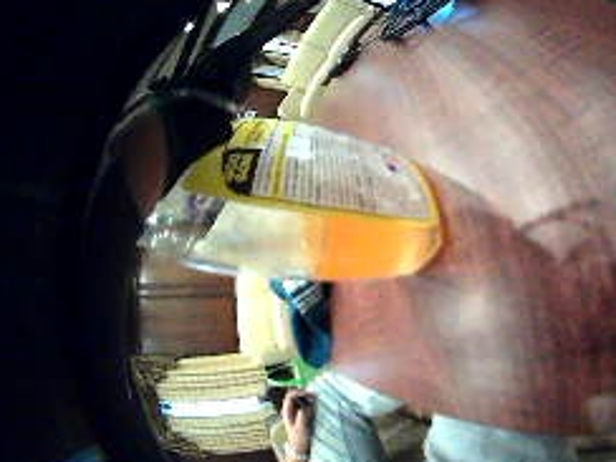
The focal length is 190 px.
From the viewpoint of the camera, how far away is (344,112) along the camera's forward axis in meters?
0.261

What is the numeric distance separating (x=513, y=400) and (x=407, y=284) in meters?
0.087

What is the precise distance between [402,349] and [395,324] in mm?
19

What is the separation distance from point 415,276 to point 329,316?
0.522 feet

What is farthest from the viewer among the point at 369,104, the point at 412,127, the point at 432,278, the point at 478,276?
the point at 369,104

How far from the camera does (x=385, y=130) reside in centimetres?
14.7

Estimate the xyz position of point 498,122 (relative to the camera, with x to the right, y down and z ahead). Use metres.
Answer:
(0.077, -0.056, 0.051)

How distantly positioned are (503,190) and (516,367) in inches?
2.99

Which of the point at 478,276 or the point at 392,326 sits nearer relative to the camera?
the point at 478,276

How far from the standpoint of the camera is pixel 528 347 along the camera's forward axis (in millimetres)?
27

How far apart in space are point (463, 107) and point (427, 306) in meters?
0.115

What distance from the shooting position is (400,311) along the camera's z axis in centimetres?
10.6

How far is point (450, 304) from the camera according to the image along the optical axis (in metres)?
0.069

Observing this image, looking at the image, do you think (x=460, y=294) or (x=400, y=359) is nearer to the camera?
(x=460, y=294)

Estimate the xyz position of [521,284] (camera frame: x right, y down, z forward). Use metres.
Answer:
(0.074, 0.017, 0.037)

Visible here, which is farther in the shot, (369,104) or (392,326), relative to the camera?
(369,104)

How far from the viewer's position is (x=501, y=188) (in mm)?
51

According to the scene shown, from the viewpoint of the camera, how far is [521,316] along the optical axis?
0.111ft

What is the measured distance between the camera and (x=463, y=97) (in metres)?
0.071

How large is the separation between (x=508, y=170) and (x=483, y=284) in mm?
51

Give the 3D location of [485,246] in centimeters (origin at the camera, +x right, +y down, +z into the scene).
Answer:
(7.1, 0.4, 5.5)

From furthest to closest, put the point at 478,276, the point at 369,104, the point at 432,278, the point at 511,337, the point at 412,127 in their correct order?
the point at 369,104 → the point at 412,127 → the point at 432,278 → the point at 478,276 → the point at 511,337

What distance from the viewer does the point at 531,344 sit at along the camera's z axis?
0.027 m
